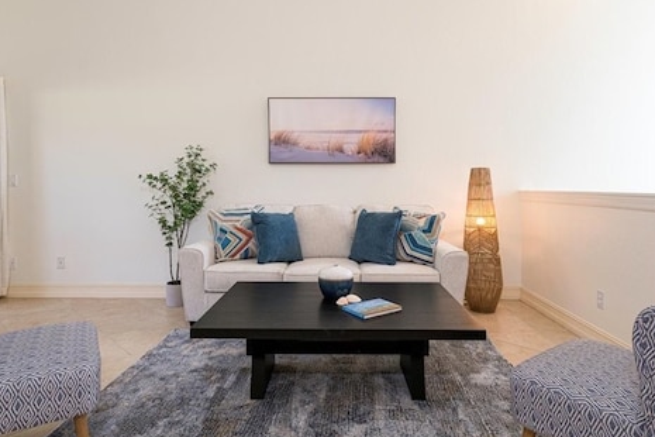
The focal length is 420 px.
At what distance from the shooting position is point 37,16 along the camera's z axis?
398 cm

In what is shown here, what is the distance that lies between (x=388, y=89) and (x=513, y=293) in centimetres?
230

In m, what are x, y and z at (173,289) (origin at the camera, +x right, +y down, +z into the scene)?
(-1.35, 0.62, 3.76)

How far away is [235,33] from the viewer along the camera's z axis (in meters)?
3.91

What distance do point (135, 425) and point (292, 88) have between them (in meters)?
2.97

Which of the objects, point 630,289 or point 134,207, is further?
point 134,207

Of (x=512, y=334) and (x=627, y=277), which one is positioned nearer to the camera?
(x=627, y=277)

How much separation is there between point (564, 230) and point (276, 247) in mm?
2297

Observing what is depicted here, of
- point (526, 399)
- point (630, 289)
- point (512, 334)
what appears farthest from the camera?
point (512, 334)

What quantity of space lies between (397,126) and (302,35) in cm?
126

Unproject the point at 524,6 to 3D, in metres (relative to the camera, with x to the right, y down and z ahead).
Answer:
(1.86, -2.00, 3.76)

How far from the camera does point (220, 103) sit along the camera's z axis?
3.98m

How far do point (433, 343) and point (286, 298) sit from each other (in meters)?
1.17

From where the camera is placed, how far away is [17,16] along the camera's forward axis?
13.1 ft

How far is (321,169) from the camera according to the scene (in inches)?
156

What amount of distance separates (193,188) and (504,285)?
309cm

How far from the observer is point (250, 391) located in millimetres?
2247

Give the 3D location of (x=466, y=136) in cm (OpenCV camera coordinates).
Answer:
(134, -79, 389)

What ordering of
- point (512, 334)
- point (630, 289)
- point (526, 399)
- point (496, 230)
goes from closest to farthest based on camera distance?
point (526, 399) → point (630, 289) → point (512, 334) → point (496, 230)

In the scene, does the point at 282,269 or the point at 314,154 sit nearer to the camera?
the point at 282,269

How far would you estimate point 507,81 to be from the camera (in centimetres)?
383

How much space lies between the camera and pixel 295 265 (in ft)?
10.8

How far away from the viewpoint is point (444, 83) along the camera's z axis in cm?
386
